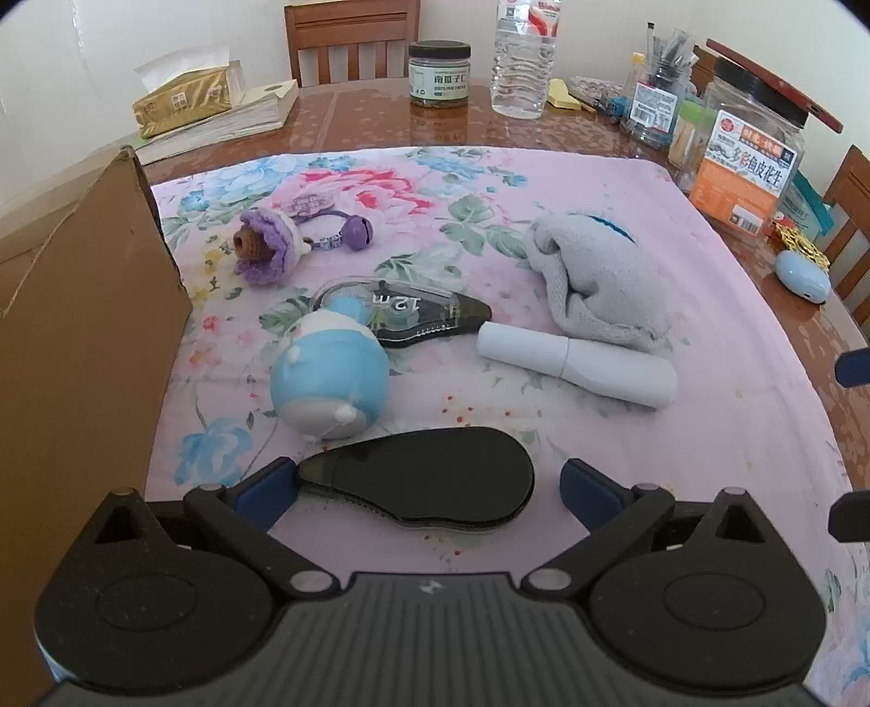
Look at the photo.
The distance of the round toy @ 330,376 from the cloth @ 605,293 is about 11.8 cm.
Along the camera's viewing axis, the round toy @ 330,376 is 13.1 cm out.
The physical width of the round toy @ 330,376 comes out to 4.3 cm.
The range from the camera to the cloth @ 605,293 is 16.2 cm.
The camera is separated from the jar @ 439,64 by 35.2 cm.
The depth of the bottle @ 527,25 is 29.2 cm.
